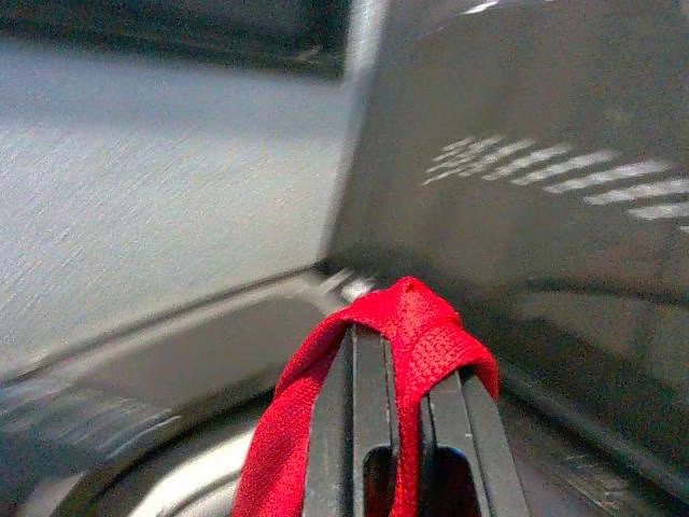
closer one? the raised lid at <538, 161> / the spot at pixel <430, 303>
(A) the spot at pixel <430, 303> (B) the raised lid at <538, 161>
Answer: (A)
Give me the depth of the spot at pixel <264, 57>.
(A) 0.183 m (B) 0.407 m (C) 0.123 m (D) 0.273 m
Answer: (B)
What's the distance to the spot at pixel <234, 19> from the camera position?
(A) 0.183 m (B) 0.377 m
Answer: (B)
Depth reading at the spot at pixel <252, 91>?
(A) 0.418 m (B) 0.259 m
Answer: (A)
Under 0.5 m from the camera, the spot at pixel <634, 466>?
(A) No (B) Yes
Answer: (B)
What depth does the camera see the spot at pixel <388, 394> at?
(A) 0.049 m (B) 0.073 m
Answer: (B)
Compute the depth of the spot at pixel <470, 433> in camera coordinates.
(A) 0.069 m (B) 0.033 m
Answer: (A)
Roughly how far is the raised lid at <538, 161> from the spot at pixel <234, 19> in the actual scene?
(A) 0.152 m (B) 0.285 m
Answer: (B)
